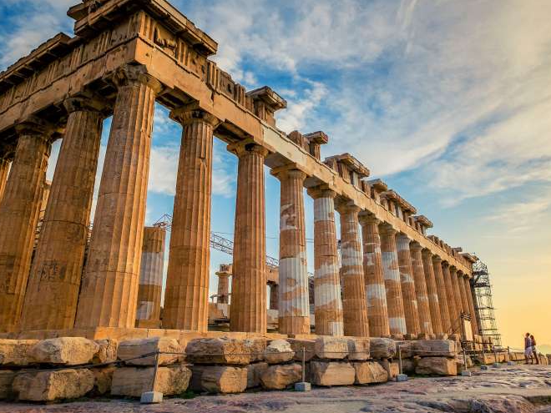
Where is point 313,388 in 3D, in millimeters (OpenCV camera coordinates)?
(807, 3710, 8981)

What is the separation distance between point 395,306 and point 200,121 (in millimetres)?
17937

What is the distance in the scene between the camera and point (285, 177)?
19.8 metres

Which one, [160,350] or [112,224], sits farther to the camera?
[112,224]

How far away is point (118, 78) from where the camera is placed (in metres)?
13.0

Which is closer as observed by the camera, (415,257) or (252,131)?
(252,131)

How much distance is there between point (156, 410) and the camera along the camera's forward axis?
5975 millimetres

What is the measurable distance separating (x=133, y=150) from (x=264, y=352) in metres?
6.69

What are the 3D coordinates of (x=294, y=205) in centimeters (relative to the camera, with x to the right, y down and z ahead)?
(88, -6, 1897)

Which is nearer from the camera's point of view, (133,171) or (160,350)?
(160,350)

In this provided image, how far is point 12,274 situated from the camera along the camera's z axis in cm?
1409

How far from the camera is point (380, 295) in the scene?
2424 centimetres

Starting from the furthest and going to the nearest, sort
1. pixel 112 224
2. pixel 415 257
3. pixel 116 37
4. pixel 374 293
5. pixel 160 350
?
pixel 415 257
pixel 374 293
pixel 116 37
pixel 112 224
pixel 160 350

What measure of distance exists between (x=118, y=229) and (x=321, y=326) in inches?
443

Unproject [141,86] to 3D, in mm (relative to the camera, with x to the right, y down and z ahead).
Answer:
(-3895, -3551, 12926)

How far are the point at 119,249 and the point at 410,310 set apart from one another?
70.0ft

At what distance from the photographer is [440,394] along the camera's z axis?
6988 mm

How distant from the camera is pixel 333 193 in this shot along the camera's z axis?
22304 mm

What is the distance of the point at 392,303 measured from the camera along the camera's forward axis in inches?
1055

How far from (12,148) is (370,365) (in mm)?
15594

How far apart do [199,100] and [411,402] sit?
11.7 m

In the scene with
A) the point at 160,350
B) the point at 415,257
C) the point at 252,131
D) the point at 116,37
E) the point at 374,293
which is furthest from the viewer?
the point at 415,257

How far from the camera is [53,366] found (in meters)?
7.26
